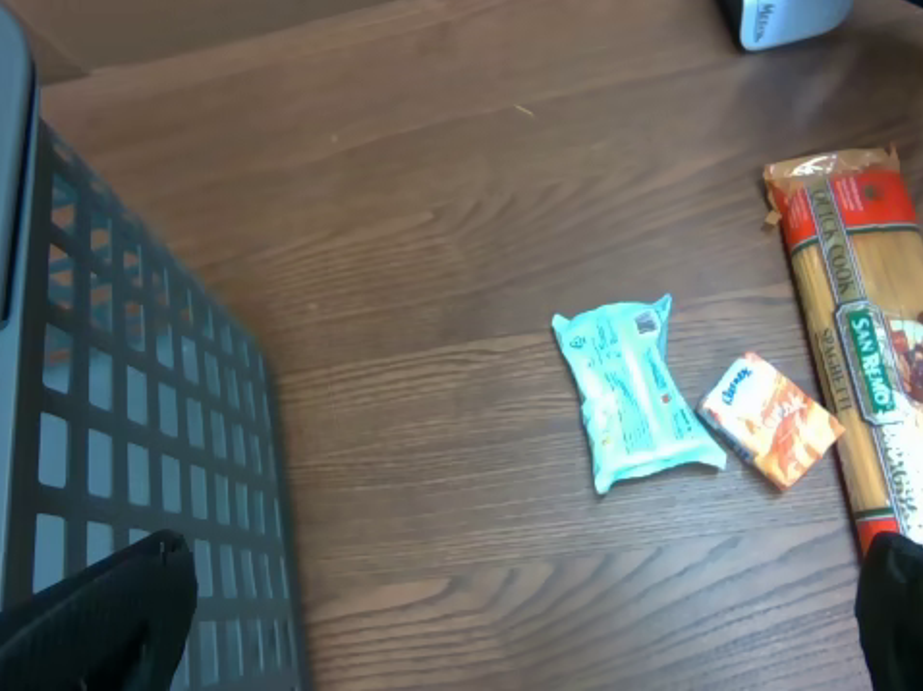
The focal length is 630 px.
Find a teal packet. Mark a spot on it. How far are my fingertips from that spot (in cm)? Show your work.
Where the fingertips would meet: pixel (510, 566), depth ≈ 9.5 cm
Teal packet: pixel (649, 437), depth ≈ 39.1 cm
Ahead = object depth - fingertip depth = 39.1 - 9.5 = 29.6 cm
Right of the fingertips ≈ 8.4 cm
Down from the fingertips ≈ 2.4 cm
Straight-line distance = √(ahead² + right² + down²) = √(29.6² + 8.4² + 2.4²) = 30.9 cm
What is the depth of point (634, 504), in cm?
40.6
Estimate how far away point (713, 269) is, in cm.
45.7
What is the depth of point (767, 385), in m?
0.392
